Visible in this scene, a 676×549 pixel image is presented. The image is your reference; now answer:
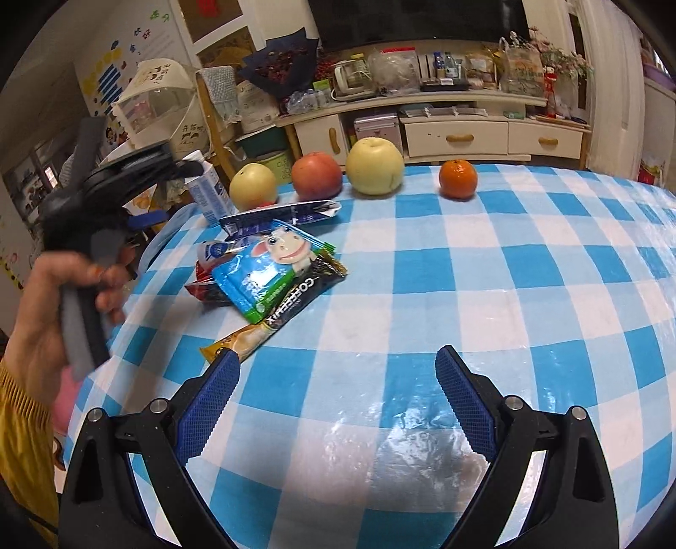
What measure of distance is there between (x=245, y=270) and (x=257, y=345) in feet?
0.24

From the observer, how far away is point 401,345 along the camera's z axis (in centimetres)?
18.8

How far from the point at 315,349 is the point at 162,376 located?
0.18 m

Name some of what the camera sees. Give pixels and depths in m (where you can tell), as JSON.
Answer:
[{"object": "coffee-mix stick", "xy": [275, 317], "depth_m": 0.222}, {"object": "dark blue pack", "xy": [283, 216], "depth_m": 0.293}, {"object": "pink bin", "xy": [66, 393]}, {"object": "red wrapper", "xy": [203, 289], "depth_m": 0.244}, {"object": "low cabinet", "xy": [423, 135], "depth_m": 1.095}, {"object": "blue-and-white checked table", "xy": [423, 262], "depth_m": 0.240}]

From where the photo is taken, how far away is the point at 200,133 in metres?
1.07

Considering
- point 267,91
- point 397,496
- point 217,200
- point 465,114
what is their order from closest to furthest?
point 397,496 < point 217,200 < point 465,114 < point 267,91

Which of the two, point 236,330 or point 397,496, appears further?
point 236,330

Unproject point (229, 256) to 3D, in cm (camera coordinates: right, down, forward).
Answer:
(-12.1, -2.5, 26.8)

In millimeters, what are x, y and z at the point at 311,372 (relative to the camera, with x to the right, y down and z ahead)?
(-22, 71, 190)

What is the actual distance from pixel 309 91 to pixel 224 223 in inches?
47.53

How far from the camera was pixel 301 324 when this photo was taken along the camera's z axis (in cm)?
22.5

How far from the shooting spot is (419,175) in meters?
0.36

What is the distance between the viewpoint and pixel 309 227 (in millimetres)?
330

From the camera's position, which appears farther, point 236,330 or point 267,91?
point 267,91

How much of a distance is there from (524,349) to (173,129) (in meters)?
1.67

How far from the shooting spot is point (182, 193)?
130.0 centimetres

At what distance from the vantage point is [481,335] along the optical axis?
17.4cm

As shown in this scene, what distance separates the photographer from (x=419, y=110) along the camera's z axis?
1.06m
